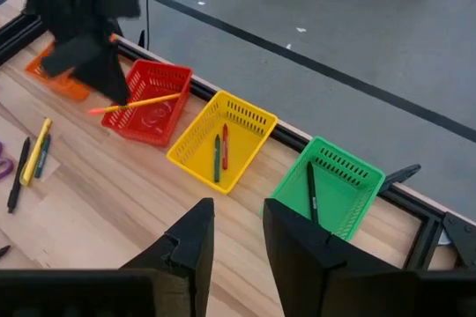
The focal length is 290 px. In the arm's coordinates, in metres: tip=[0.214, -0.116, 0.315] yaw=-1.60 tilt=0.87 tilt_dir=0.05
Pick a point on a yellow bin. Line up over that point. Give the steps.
Yellow bin: pixel (250, 122)
Going straight down, the gripper lands at: (246, 286)
Gap right in the picture ≈ 0.021 m
Gap up in the picture ≈ 0.258 m
Picture right, in the arm's axes = (cos(yaw), sin(yaw)) = (cos(-1.60), sin(-1.60)) = (-0.029, -1.000)
Picture up, in the arm's axes = (-sin(yaw), cos(yaw)) = (1.000, -0.029)
Move = gap right × picture right + gap up × picture up = 0.021 × (-0.029, -1.000) + 0.258 × (1.000, -0.029) = (0.257, -0.028) m
Target = tip + move = (0.214, -0.116) + (0.257, -0.028) = (0.471, -0.144) m
Length of the move = √(0.257² + (-0.028)²) = 0.259 m
Lined up before moving (within 0.02 m)? 0.259 ≥ 0.02, so no
